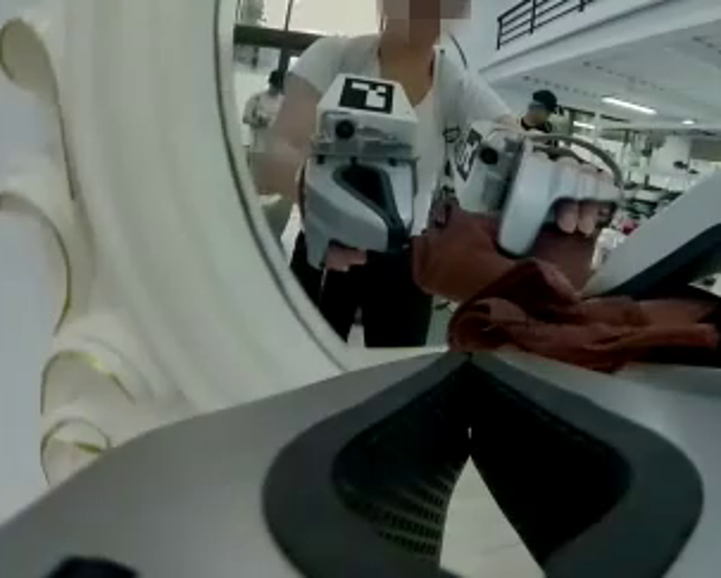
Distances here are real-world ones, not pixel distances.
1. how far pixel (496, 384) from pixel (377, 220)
about 6.3 inches
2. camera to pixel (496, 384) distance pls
about 3.9 inches
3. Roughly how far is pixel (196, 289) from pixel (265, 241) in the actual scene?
about 1.5 inches
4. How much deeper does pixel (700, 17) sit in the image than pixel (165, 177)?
about 47.0 inches
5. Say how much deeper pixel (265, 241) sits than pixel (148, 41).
about 2.5 inches
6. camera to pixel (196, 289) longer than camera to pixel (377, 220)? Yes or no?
no
